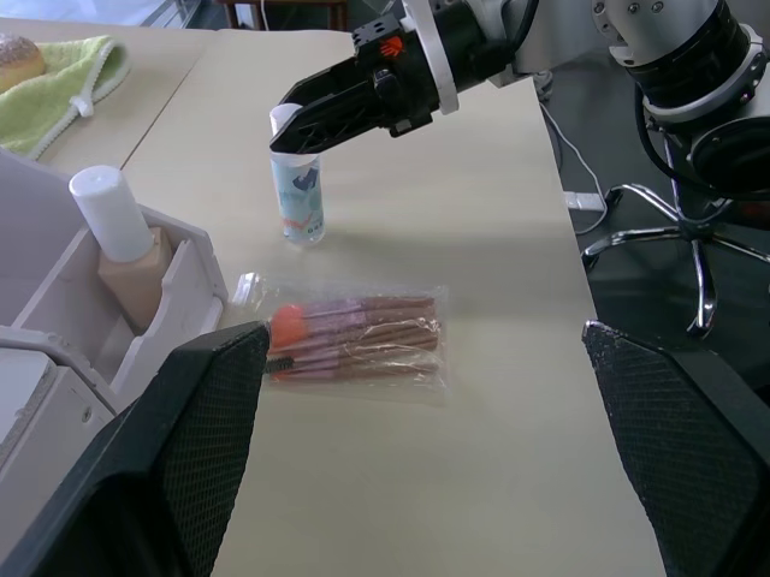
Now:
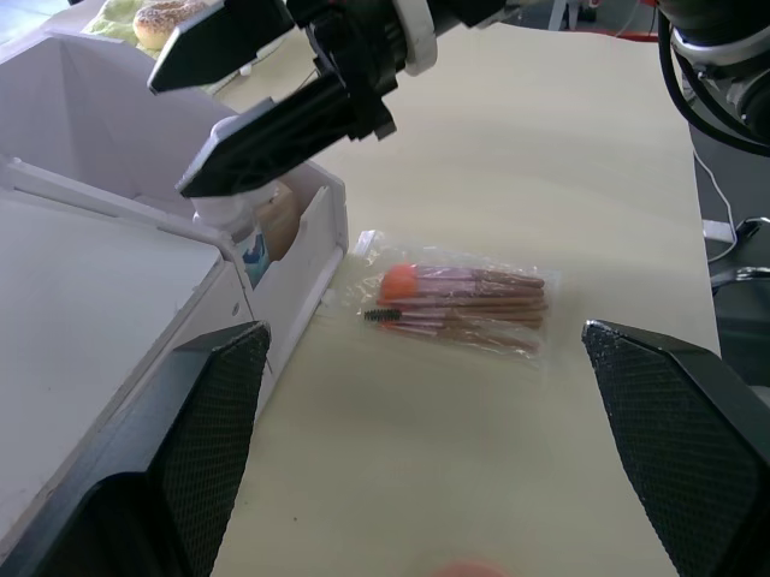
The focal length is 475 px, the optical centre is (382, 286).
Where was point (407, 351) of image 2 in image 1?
[305, 400]
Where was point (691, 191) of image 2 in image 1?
[555, 186]
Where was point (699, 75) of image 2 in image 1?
moved
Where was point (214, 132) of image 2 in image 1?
moved
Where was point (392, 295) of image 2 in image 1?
[282, 341]
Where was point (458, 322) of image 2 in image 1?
[354, 358]
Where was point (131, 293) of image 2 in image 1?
out of view
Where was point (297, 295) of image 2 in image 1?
hidden
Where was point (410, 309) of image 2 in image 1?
[303, 353]
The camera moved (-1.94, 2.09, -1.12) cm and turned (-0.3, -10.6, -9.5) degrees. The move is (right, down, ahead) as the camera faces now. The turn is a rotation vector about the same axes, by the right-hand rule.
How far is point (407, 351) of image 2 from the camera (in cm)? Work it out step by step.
Match in image 1: (305, 400)
Lens distortion: small
With the camera's turn undone = (305, 400) rotated by (0.3, 10.6, 9.5) degrees = (376, 389)
Parallax in y = 389 − 351 = 38 px
Pixels from centre = 389 − 286 = 103 px
Depth = (focal length × move down − pixels from centre × move ahead) ÷ parallax = (475 × 2.09 − 103 × (-1.12)) ÷ 38 = (992.75 − (-115.36)) ÷ 38 = 1108.11 ÷ 38 = 29.2 cm
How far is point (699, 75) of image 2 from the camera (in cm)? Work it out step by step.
Match in image 1: it moved, so can't triangulate
Estimated depth ≈ 25.1 cm
